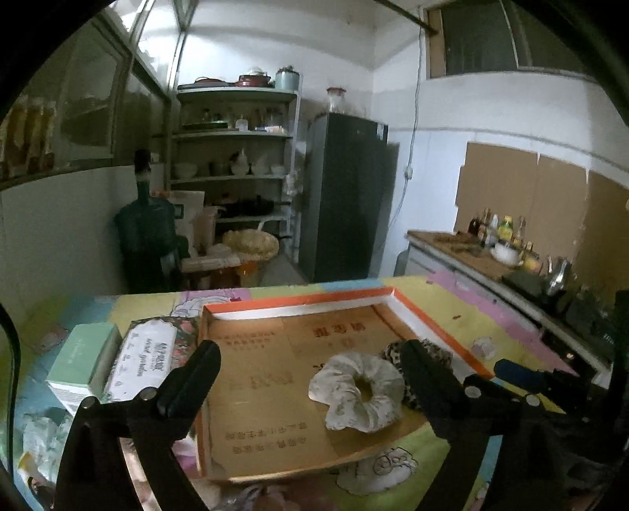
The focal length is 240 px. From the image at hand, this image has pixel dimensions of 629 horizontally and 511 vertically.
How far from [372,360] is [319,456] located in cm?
11.7

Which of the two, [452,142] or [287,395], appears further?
[452,142]

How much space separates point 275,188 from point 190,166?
79.9 centimetres

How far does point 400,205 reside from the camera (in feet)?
6.532

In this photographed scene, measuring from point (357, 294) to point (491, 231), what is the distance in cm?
110.3

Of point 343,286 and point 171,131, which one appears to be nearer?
point 343,286

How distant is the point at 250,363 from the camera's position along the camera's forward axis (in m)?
0.253

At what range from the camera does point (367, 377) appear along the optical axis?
227 millimetres

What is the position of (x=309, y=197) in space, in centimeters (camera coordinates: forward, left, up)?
(203.8, 2.9, 66.8)

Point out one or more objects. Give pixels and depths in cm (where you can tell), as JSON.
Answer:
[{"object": "leopard scrunchie", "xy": [434, 353]}, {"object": "green carton", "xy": [84, 363]}, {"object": "white scrunchie", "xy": [360, 391]}, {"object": "tissue pack", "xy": [147, 353], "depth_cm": 17.0}, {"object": "tray box", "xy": [424, 324], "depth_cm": 32.1}]

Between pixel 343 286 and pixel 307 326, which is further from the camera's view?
pixel 343 286

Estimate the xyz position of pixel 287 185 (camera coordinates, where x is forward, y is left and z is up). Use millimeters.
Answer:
(1814, 197, 705)

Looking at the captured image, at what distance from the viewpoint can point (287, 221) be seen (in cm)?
197.7

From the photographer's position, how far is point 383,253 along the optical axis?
2309 mm

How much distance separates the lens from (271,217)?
1.937 m

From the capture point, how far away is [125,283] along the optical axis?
31.10 inches

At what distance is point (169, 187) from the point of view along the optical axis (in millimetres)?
1503

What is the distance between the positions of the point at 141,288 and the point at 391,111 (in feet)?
7.851
